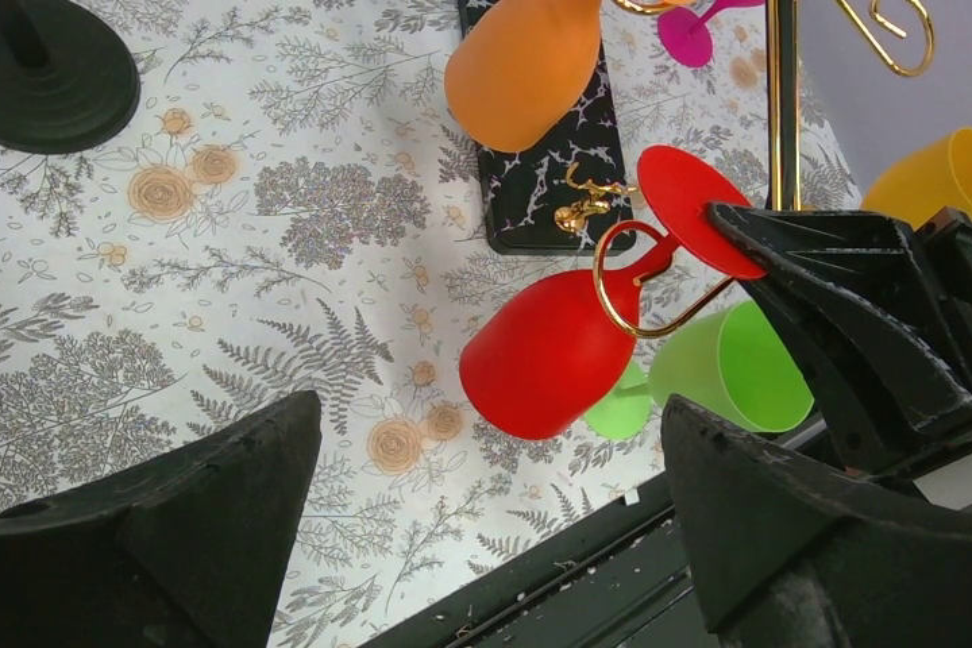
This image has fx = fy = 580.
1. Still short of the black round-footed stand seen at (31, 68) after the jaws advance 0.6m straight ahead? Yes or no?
No
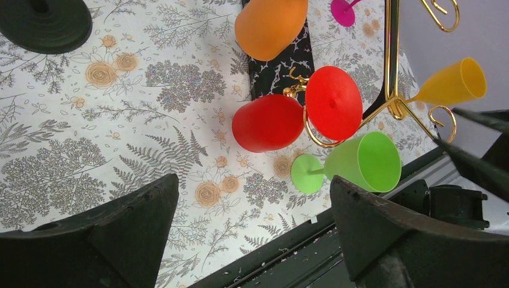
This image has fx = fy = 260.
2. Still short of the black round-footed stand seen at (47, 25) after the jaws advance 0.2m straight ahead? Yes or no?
Yes
